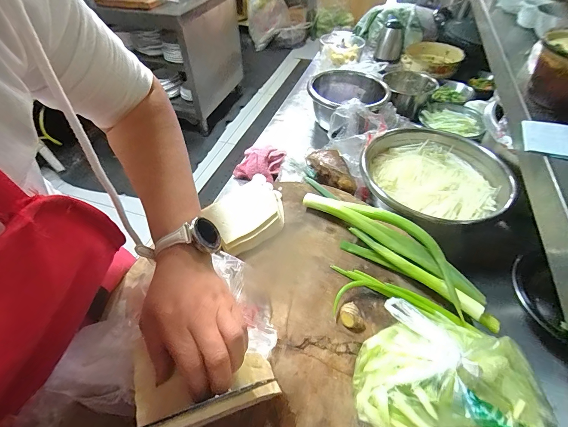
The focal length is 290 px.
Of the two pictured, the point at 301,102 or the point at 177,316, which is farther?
the point at 301,102

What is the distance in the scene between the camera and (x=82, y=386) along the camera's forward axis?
0.902 feet

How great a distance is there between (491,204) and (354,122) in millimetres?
300

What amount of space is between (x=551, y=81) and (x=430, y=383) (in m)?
0.530

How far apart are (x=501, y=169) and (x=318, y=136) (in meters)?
0.416

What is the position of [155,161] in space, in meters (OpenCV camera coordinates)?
(-0.140, -0.056, 0.311)

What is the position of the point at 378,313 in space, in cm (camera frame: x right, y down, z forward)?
(11.7, 12.3, 35.3)

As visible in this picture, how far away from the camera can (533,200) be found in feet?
1.453

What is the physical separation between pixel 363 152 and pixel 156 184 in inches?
16.60

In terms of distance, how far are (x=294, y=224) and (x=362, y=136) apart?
254mm

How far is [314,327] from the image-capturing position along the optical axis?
34.4cm

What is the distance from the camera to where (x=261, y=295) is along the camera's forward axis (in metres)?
0.370

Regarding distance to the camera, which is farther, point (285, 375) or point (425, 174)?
point (425, 174)

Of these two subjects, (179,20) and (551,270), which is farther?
(179,20)

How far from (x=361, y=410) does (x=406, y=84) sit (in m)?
0.880

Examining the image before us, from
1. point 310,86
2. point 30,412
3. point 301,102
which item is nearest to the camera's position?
point 30,412

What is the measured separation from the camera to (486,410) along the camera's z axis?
8.82 inches

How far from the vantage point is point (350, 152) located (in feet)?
2.027

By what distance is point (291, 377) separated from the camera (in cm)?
30.8

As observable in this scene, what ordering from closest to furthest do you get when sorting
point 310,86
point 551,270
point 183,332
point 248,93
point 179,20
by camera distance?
point 183,332 → point 551,270 → point 310,86 → point 179,20 → point 248,93

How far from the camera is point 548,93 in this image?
0.472 meters

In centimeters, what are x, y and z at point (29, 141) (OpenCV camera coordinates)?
(-15.5, -4.4, 17.4)

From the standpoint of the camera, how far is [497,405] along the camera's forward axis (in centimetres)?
22.8
